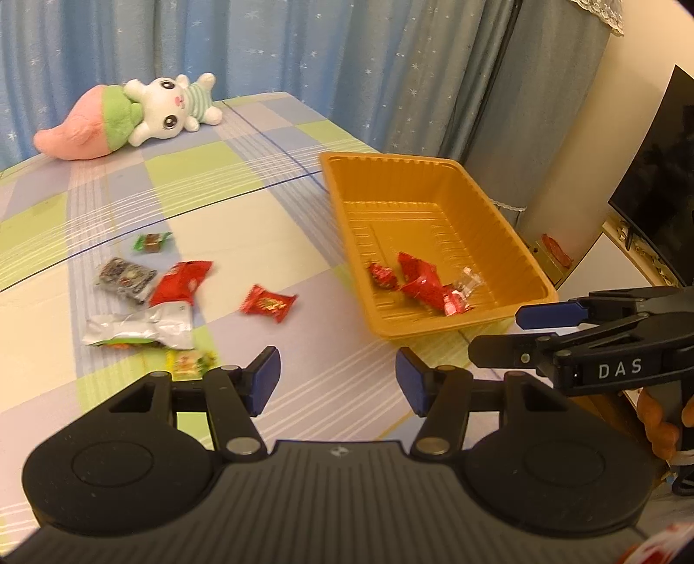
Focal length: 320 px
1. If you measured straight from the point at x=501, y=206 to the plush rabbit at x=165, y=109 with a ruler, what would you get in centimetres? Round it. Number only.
132
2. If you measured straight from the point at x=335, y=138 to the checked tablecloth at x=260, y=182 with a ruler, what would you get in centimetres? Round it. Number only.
21
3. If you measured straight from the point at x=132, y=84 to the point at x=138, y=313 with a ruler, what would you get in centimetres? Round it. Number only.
45
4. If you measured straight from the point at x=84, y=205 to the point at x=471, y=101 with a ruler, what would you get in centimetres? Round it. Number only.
136
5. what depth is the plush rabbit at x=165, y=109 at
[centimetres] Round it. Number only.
46
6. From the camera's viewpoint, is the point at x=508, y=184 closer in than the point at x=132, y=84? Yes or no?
no
